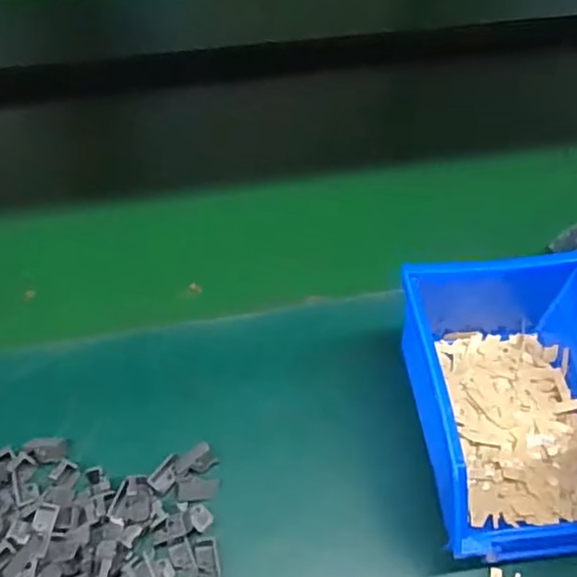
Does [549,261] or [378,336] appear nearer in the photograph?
[549,261]

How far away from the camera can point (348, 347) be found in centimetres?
37.2

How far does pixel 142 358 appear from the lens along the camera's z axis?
373 millimetres

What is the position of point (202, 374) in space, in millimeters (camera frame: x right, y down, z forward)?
(-53, 53, 369)

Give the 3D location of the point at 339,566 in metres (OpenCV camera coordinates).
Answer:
(0.026, 0.139, 0.300)

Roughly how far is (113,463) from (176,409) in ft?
0.151

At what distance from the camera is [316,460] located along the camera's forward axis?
331 millimetres

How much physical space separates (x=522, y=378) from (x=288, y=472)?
146 mm

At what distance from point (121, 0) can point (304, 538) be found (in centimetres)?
96.8

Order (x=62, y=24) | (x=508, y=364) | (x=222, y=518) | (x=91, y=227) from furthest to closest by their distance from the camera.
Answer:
(x=62, y=24) > (x=91, y=227) > (x=508, y=364) > (x=222, y=518)

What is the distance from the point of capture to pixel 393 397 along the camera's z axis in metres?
0.345

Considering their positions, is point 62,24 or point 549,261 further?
point 62,24

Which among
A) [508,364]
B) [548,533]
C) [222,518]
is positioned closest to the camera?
[548,533]

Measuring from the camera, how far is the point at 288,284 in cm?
54.4

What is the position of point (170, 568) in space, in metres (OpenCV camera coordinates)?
(-0.058, 0.137, 0.294)

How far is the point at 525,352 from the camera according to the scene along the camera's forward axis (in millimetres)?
364

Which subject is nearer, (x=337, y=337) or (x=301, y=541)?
(x=301, y=541)

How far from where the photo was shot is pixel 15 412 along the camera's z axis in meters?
0.344

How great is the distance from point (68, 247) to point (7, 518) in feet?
0.726

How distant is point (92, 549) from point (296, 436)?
0.392 ft

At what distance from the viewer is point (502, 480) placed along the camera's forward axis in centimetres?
31.4

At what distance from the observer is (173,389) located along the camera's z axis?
1.189 feet

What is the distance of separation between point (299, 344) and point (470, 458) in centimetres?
12.1
